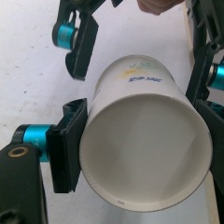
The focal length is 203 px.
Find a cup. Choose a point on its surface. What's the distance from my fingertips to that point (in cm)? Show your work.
Where the fingertips would meet: at (140, 125), depth: about 11.4 cm
Cup: at (145, 154), depth: about 8.2 cm
Ahead = object depth - fingertip depth = 8.2 - 11.4 = -3.2 cm
Right of the fingertips: about -0.1 cm
Down from the fingertips: about 1.0 cm
Total distance = sqrt(ahead^2 + right^2 + down^2) = sqrt((-3.2)^2 + (-0.1)^2 + 1.0^2) = 3.4 cm
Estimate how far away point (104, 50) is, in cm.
29.0
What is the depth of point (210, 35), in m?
0.122
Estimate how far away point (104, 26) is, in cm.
33.0
